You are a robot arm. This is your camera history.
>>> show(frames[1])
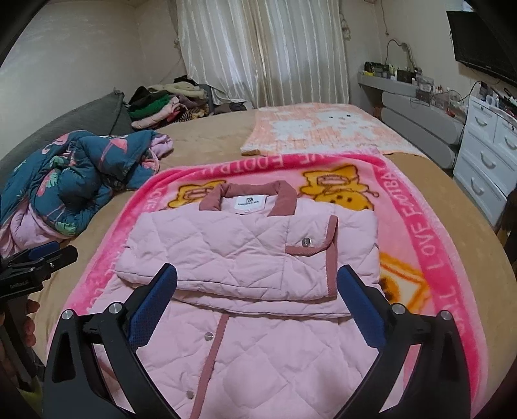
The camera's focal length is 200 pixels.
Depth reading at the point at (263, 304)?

Roughly 25.9 cm

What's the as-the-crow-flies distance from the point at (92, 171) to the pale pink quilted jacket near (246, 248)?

Roughly 80.4 cm

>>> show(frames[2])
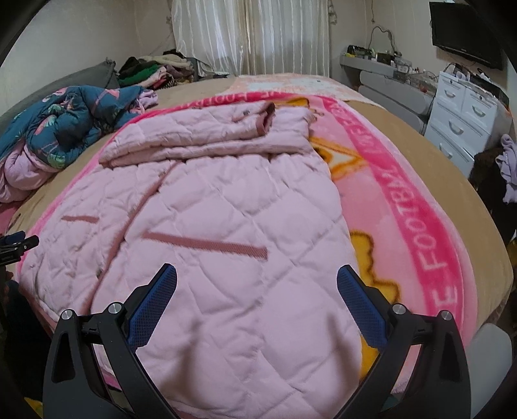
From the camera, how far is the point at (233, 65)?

Roughly 212.7 cm

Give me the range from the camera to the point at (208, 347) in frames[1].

Roughly 22.6 cm

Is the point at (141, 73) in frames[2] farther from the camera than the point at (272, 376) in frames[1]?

Yes

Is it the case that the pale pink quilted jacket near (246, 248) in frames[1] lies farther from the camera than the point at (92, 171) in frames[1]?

No

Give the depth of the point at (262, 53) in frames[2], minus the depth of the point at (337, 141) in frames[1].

127.7 cm

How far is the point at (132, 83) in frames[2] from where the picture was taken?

Roughly 150.9 cm

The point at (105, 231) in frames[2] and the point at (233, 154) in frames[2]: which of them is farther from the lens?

The point at (233, 154) in frames[2]

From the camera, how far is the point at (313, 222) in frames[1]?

Roughly 31.3 cm

